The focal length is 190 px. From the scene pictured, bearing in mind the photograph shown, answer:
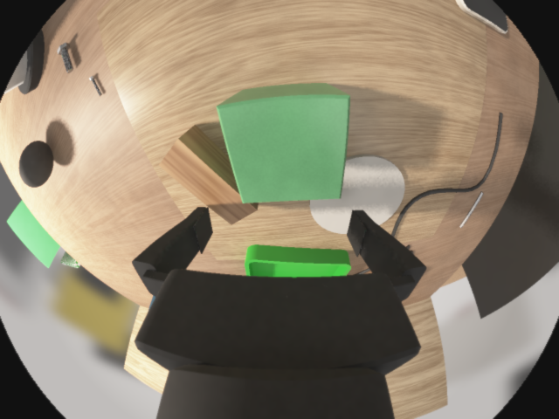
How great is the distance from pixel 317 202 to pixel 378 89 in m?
0.10

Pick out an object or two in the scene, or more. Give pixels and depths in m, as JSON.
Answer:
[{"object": "tray", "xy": [295, 257], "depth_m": 0.204}, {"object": "coaster", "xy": [363, 191], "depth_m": 0.149}, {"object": "block", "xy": [206, 175], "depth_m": 0.117}, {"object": "cube", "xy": [287, 141], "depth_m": 0.073}]

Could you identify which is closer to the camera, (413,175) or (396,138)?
(396,138)

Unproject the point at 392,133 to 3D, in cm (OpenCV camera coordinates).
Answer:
(8.5, -5.7, 11.3)

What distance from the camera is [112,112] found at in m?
0.10

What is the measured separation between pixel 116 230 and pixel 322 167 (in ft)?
1.07

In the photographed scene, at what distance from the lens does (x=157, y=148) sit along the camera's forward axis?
0.424ft

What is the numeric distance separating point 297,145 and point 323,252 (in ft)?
0.54

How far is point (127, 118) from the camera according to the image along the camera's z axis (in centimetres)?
10.7

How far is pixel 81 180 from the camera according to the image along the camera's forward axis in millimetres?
150

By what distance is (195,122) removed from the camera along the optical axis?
0.12 metres

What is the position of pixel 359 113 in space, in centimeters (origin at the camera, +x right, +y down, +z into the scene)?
(5.4, -6.6, 10.7)

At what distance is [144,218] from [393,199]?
0.28 metres

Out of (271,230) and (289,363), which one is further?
(271,230)

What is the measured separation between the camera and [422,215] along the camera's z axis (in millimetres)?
170

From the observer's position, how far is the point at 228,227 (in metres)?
0.20

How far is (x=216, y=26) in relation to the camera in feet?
0.23
